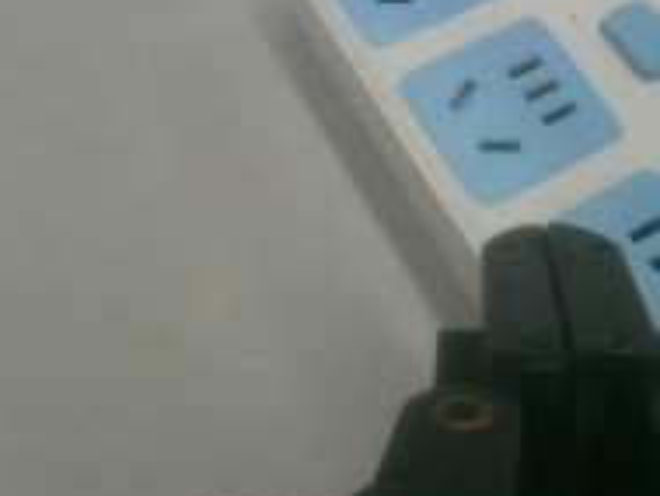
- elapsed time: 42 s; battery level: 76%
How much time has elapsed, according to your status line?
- The elapsed time is 42 seconds.
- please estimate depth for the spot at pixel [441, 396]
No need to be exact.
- 0.08m
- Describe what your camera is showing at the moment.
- My dark gripper reaches in from the lower right, with its jaws close together. Next to it, a power strip with several outlets runs diagonally across the upper right. The rest of the view is mostly a plain grey surface.
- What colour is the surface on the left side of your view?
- Grey.
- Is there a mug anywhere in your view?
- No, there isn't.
